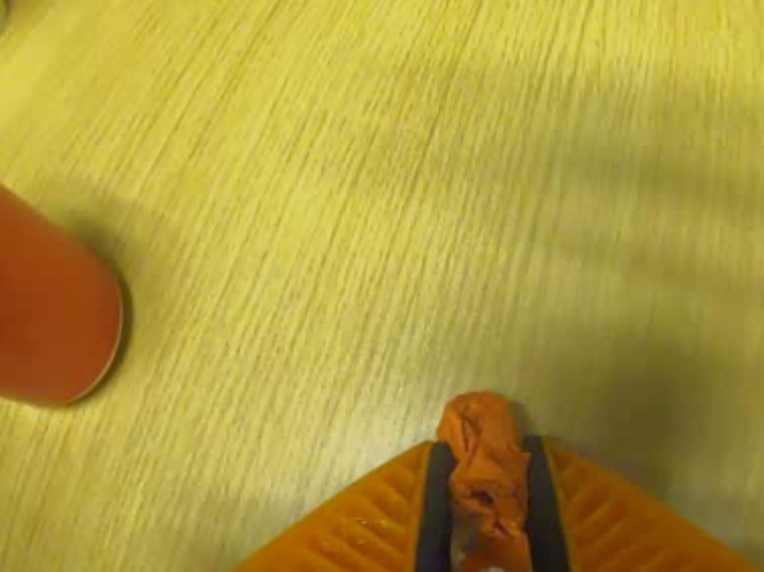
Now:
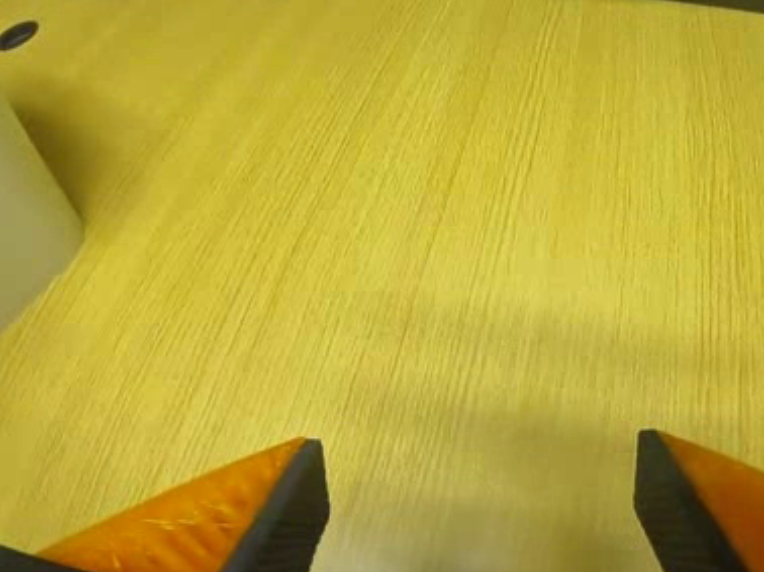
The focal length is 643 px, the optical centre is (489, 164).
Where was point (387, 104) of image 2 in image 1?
out of view
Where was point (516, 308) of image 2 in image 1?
[616, 96]
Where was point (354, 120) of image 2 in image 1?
out of view
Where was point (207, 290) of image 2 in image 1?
[138, 81]
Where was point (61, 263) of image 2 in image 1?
out of view
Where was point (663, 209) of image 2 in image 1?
out of view
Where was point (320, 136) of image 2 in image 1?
out of view
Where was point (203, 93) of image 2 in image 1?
out of view
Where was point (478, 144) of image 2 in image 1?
out of view
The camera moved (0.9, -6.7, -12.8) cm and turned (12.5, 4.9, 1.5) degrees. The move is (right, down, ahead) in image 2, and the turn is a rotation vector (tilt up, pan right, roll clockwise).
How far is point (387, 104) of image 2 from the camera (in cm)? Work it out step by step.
Same point in image 1: out of view, so can't triangulate
Estimated depth: about 44.8 cm
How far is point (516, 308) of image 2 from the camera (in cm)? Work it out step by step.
Same point in image 1: (616, 96)
Lens distortion: too large to triangulate
Estimated depth: about 33.0 cm
